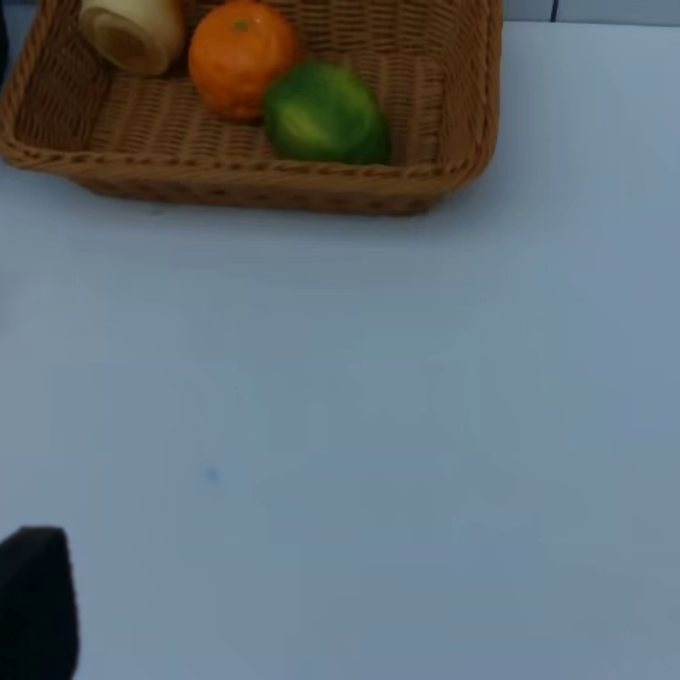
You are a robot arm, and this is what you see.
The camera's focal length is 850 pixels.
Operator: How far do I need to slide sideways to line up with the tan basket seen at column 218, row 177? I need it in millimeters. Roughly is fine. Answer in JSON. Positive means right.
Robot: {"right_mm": -82}
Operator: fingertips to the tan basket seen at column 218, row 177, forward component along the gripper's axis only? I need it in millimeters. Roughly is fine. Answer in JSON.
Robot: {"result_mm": 382}
